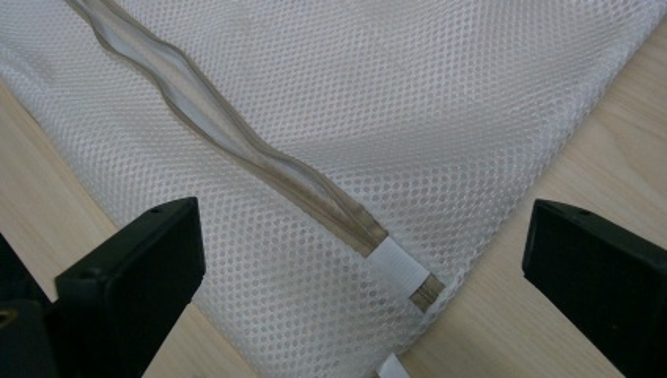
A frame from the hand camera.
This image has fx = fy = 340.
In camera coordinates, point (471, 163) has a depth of 16.2 cm.
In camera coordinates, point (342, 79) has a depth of 19.1 cm.
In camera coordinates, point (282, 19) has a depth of 20.6 cm.
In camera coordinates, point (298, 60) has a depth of 19.7 cm.
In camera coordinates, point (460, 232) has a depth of 15.9 cm.
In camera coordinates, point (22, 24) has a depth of 22.7 cm.
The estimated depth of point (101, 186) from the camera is 18.6 cm.
